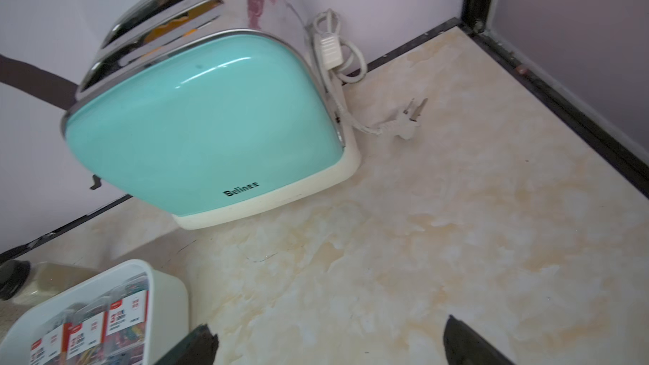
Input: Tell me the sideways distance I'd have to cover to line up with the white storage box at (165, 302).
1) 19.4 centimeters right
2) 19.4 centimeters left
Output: 2
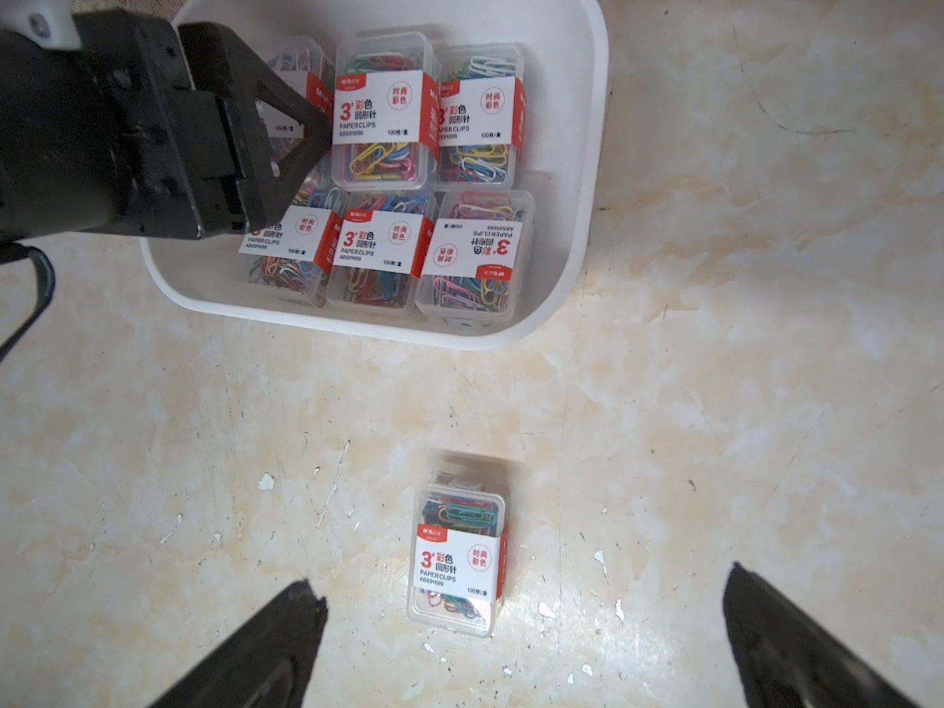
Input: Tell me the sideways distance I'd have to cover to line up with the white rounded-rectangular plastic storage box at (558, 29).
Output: 1.5 centimeters right.
